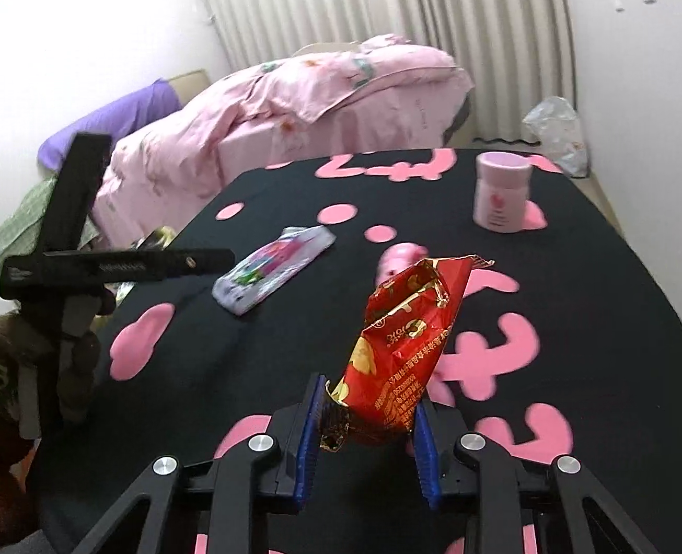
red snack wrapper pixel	(x=404, y=348)
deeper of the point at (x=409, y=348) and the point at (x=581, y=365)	the point at (x=581, y=365)
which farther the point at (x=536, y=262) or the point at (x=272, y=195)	the point at (x=272, y=195)
